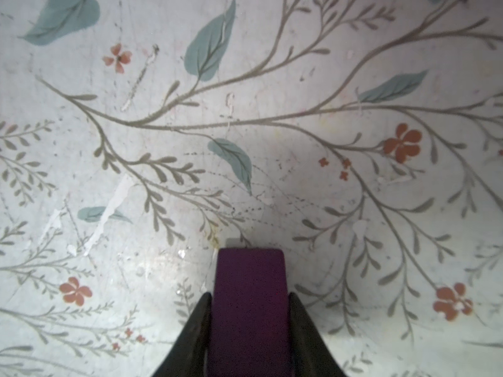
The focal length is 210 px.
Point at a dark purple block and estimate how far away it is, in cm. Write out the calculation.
Pixel: (249, 346)
Opposite edges: (211, 312), (288, 312)
Size in pixels = 288 - 211 = 77 px
Actual size ≈ 2.9 cm
Depth = focal length · actual size / size in pixels = 210 · 2.9 / 77 = 7.9 cm
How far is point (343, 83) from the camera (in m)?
0.089
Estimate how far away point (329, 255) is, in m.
0.098
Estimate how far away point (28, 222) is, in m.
0.097
